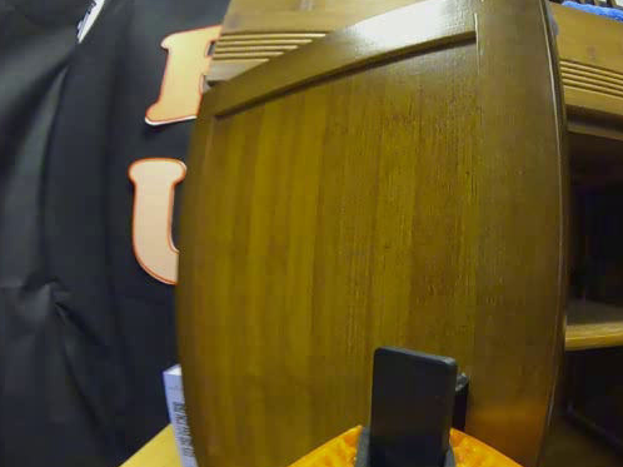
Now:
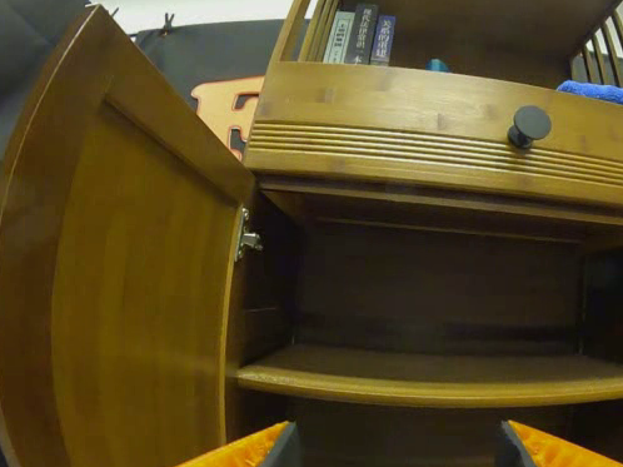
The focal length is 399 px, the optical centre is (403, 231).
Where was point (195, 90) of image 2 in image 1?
[165, 41]
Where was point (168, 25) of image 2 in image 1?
out of view
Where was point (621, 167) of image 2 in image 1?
out of view
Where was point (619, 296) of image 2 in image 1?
out of view
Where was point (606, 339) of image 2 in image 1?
[612, 284]
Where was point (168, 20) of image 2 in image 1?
out of view
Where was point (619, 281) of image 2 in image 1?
out of view
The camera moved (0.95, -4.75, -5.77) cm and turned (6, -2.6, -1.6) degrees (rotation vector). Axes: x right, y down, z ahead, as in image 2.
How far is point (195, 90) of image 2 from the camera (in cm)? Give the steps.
Match in image 1: (165, 41)
Lens distortion: too large to triangulate
Depth ≈ 92.7 cm
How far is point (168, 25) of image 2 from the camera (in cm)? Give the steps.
Match in image 1: out of view, so can't triangulate
Depth ≈ 97.3 cm
